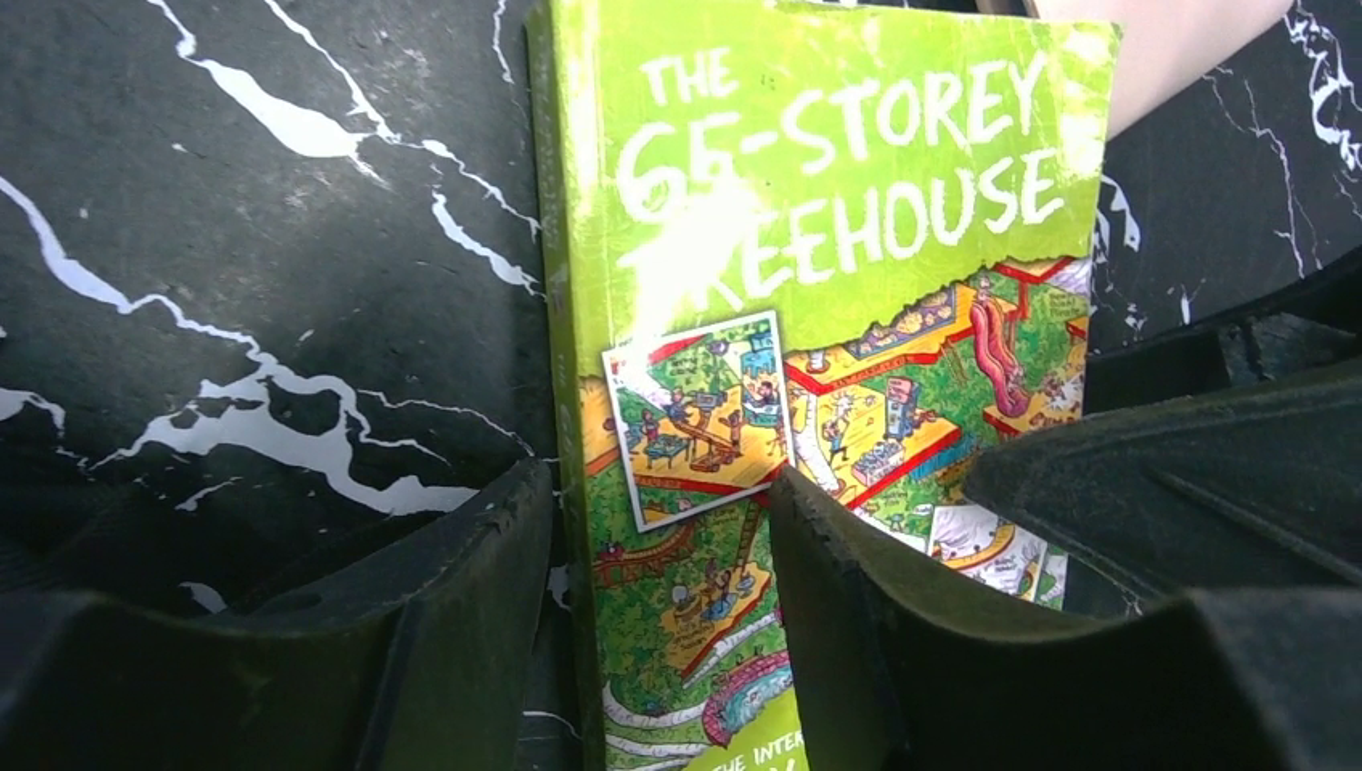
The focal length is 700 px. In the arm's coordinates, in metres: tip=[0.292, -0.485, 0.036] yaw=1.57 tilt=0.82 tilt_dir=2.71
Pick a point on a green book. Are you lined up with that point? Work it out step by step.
Green book: at (819, 164)
Where the gripper would land if lowered vertically: (657, 474)
Gap right in the image ~ 0.032 m
Gap up in the image ~ 0.065 m
Image right, in the arm's axes = (cos(yaw), sin(yaw)) = (cos(1.57), sin(1.57)) = (0.001, 1.000)
Image up, in the arm's axes = (-sin(yaw), cos(yaw)) = (-1.000, 0.001)
Move = gap right * image right + gap up * image up = 0.032 * (0.001, 1.000) + 0.065 * (-1.000, 0.001) = (-0.065, 0.032) m
New position = tip + move = (0.292, -0.485) + (-0.065, 0.032) = (0.227, -0.453) m
Distance to move = sqrt((-0.065)**2 + 0.032**2) = 0.072 m
Lined up (within 0.02 m)? 0.072 >= 0.02, so no
